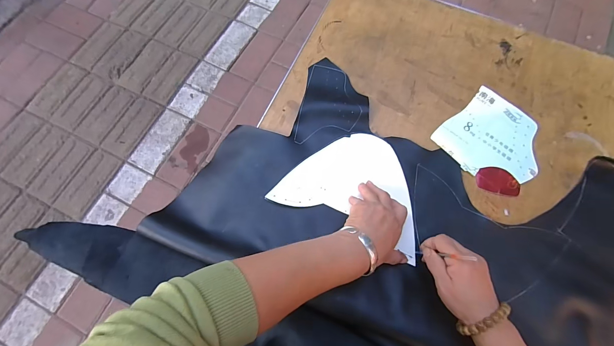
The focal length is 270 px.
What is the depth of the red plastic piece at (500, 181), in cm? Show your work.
Edges: (475, 176), (520, 187)
Actual size ~ 7.5 cm
Size in pixels = sqrt((520 - 475)**2 + (187 - 176)**2) = 46 px
Distance from the camera = focal length * actual size / size in pixels = 270 * 7.5 / 46 = 44.0 cm
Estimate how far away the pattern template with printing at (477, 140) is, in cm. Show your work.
Edges: (462, 109), (533, 177)
Actual size ~ 16.5 cm
Size in pixels = sqrt((533 - 462)**2 + (177 - 109)**2) = 98 px
Distance from the camera = focal length * actual size / size in pixels = 270 * 16.5 / 98 = 45.5 cm
